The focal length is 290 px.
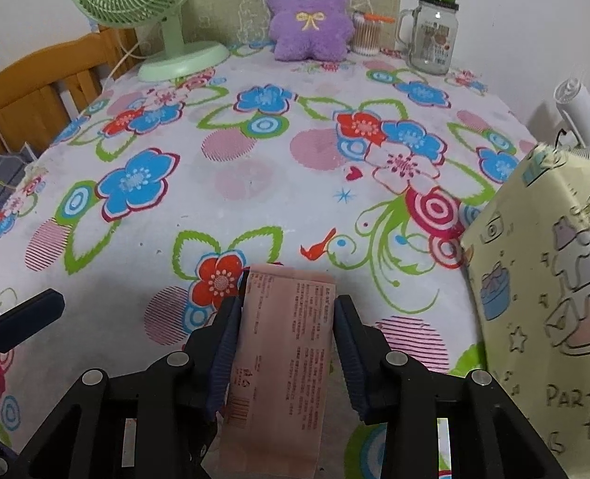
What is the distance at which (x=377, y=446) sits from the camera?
114mm

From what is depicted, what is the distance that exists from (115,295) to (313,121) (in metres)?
0.24

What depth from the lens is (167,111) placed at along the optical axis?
31.2 cm

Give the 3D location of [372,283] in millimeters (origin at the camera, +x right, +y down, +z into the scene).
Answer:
(47, 27, 171)

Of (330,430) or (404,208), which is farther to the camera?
(404,208)

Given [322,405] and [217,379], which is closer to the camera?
[217,379]

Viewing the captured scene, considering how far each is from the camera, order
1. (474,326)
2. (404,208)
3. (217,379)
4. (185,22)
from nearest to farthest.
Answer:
1. (217,379)
2. (474,326)
3. (404,208)
4. (185,22)

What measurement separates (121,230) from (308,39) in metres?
0.38

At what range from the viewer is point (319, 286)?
0.12 m

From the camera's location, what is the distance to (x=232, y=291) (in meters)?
0.17

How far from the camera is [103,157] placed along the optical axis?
0.26m

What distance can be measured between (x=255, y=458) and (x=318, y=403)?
0.112 ft

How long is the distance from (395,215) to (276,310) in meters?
0.13

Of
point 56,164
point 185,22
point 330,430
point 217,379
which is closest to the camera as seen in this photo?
point 217,379

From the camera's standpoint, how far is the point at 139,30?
44.4 cm

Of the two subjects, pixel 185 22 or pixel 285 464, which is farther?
pixel 185 22

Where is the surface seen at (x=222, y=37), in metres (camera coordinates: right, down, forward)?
(-0.149, -0.420, 0.484)

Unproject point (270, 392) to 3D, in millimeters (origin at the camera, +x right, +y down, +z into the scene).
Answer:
(-9, 58, 100)

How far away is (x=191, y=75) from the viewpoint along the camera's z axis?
15.22 inches

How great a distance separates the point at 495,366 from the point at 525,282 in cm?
5.1

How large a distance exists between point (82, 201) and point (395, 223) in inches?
10.83

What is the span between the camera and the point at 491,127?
0.976ft

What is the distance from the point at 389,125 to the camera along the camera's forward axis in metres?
0.28
